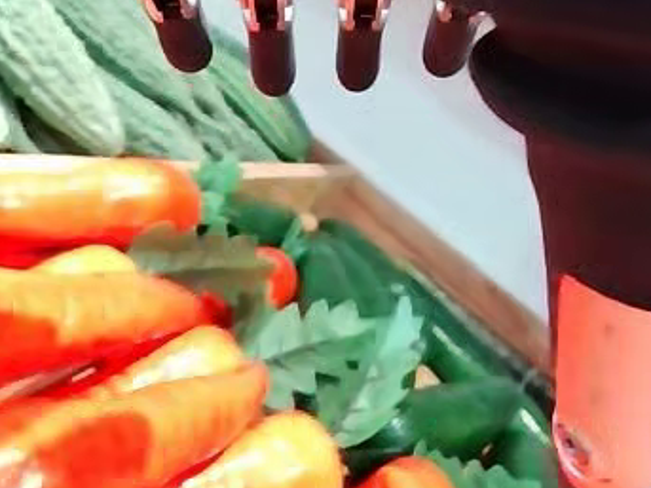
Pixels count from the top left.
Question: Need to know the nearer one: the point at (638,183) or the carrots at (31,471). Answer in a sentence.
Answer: In this photo, of the point at (638,183) and the carrots at (31,471), the one closer to the camera is the point at (638,183).

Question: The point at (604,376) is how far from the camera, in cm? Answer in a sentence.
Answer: The point at (604,376) is at a depth of 8.4 centimetres.

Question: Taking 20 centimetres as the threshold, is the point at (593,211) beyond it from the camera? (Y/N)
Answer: N

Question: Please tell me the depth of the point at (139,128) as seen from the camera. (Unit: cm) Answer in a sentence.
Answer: The point at (139,128) sits 36.1 centimetres from the camera.

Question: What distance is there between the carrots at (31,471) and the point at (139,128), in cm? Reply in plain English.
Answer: Straight-line distance, the carrots at (31,471) to the point at (139,128): 27.2 centimetres.

